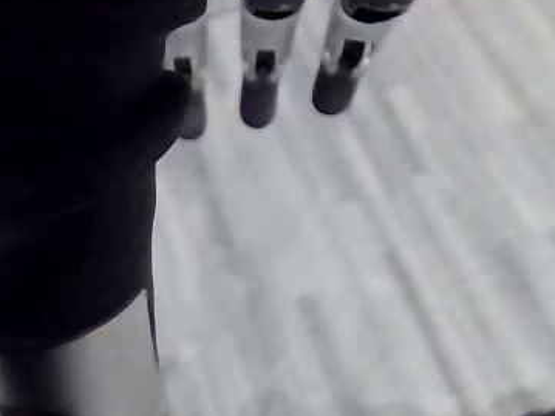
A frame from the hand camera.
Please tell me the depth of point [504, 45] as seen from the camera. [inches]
26.1 in
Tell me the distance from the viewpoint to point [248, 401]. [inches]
20.5 in
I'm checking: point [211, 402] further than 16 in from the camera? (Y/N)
Y
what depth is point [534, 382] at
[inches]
21.0 in
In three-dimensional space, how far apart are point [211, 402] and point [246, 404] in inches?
1.5 in
